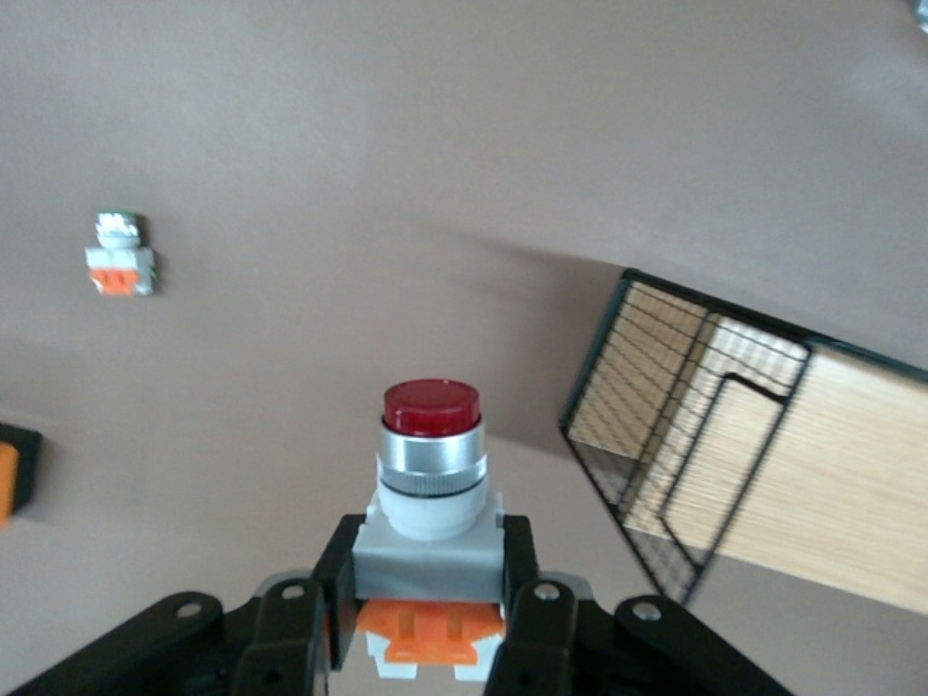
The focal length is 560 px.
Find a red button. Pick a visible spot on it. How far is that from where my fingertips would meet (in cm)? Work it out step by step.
Where the fingertips would meet: at (433, 566), depth ~ 16.4 cm
Red button: at (421, 406), depth ~ 13.2 cm
Forward = object depth - fingertip depth = 13.2 - 16.4 = -3.2 cm
Right of the fingertips ~ -0.1 cm
Down from the fingertips ~ -5.0 cm
Straight-line distance = sqrt(forward**2 + right**2 + down**2) = sqrt((-3.2)**2 + (-0.1)**2 + (-5.0)**2) = 5.9 cm
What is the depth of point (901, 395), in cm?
35.5
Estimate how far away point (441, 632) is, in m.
0.140
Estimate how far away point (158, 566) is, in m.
0.533
